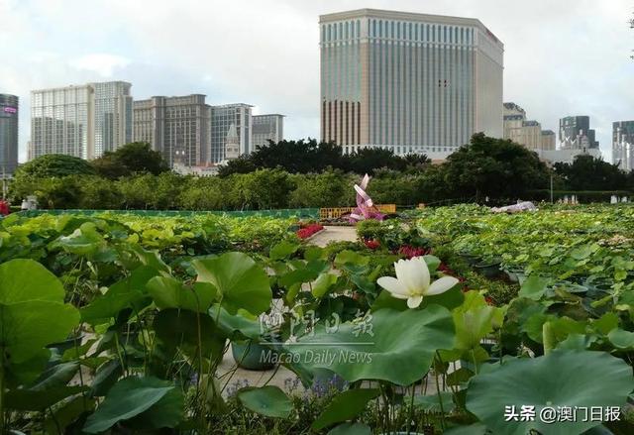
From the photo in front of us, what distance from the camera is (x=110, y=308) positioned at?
101 centimetres

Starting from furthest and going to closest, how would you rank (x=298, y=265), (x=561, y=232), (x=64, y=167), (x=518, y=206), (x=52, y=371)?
(x=64, y=167) > (x=518, y=206) > (x=561, y=232) > (x=298, y=265) > (x=52, y=371)

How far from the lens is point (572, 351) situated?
0.87 m

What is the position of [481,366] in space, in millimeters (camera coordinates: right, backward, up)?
(270, -1034, -243)

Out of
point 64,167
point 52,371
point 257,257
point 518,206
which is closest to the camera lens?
point 52,371

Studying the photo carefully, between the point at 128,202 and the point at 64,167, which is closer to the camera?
the point at 128,202

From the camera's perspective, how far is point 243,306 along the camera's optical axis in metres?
1.10

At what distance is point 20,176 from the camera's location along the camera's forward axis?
26.8 metres

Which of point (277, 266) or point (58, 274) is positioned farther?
point (58, 274)

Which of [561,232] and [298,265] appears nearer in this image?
[298,265]

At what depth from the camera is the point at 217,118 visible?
73.0 m

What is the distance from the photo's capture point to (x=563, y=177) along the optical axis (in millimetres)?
37312

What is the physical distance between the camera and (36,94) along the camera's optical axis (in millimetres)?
71812

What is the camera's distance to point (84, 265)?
2.50 meters

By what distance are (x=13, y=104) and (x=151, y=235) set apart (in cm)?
7328

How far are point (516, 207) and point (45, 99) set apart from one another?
6560 cm

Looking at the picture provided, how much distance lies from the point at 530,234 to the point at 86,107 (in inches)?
2725

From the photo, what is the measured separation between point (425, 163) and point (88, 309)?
40080 mm

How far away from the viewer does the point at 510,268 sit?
16.4 feet

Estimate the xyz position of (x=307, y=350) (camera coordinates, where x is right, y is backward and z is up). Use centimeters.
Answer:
(-1, -92, -19)

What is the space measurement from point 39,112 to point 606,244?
7627cm

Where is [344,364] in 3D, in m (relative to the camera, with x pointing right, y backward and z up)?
(0.04, -0.86, -0.20)

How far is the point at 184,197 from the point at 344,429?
19901mm
